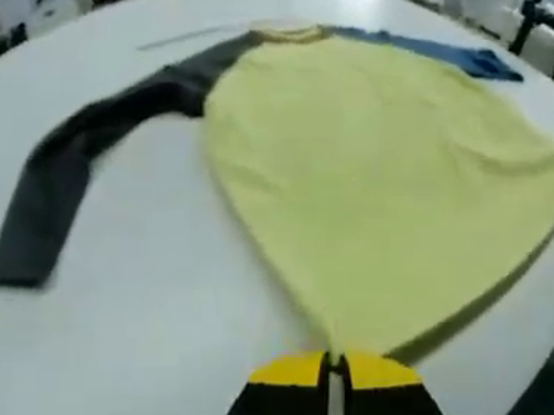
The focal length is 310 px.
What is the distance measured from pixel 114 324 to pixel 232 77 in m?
0.26

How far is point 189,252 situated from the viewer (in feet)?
0.60

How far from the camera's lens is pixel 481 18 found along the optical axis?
10.691 feet

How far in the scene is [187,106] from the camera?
0.28 meters

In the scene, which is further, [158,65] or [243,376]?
[158,65]

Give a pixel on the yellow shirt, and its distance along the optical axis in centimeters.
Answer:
(386, 169), 22.0 centimeters

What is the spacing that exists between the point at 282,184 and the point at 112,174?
5.47 inches

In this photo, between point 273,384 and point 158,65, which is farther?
point 158,65

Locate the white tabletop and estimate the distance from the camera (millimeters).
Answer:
(114, 331), 150 millimeters

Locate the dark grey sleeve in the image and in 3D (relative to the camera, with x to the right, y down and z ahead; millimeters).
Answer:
(69, 169), at (-181, -34, 227)

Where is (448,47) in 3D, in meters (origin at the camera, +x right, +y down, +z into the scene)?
(0.289, -0.291, 0.442)

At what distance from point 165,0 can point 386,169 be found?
0.76 m

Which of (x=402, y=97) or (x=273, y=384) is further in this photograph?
(x=402, y=97)

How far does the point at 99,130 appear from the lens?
25.8cm

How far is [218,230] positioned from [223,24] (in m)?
0.42

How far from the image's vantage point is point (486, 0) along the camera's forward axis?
302.2cm

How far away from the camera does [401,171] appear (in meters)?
0.22

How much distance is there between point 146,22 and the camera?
50.8 cm

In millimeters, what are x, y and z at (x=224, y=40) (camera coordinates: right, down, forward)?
(-83, -238, 401)

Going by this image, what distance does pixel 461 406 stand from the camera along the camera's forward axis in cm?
11.6
